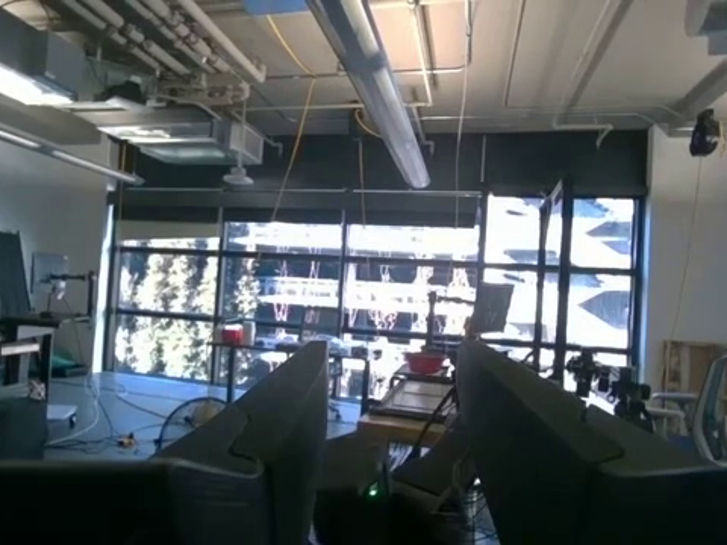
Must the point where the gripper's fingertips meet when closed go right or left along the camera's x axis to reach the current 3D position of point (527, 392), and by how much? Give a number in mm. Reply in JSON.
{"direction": "right", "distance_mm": 18}

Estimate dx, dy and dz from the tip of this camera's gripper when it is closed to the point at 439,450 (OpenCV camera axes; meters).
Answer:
(0.066, 0.153, 0.367)

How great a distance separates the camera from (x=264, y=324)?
4764mm

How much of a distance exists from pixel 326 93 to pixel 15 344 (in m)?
2.904

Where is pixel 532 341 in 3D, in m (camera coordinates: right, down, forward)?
(1.224, 0.502, 3.571)

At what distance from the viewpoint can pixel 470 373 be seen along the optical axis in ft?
0.317

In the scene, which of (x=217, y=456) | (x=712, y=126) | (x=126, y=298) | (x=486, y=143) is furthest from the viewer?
(x=126, y=298)

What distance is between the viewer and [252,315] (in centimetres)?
480.5

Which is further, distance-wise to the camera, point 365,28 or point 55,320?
point 55,320

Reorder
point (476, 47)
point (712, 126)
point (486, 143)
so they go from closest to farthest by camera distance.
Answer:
point (476, 47), point (712, 126), point (486, 143)

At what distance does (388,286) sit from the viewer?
15.001 ft

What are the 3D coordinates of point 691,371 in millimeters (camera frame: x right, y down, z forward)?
(2618, 794, 3916)

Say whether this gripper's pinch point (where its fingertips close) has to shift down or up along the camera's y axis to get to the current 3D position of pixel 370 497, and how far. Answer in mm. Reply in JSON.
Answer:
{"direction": "down", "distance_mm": 131}

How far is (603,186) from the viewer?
4381 millimetres

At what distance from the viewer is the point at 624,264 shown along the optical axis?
14.415ft

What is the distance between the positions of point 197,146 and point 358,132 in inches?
59.49

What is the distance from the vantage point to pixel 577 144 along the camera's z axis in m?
4.465

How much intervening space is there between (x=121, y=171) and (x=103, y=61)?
197.8 centimetres

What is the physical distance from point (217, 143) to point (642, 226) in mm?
3755

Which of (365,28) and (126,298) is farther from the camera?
(126,298)

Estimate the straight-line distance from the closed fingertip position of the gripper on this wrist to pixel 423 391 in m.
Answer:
2.418

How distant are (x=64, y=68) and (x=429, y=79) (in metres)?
2.473

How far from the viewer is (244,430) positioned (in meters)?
0.064

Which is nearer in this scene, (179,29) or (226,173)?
(179,29)

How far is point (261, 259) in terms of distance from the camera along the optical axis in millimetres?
4865

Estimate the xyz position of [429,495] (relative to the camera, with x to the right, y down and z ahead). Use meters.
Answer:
(0.054, 0.185, 0.403)

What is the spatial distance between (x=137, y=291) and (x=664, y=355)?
4977mm
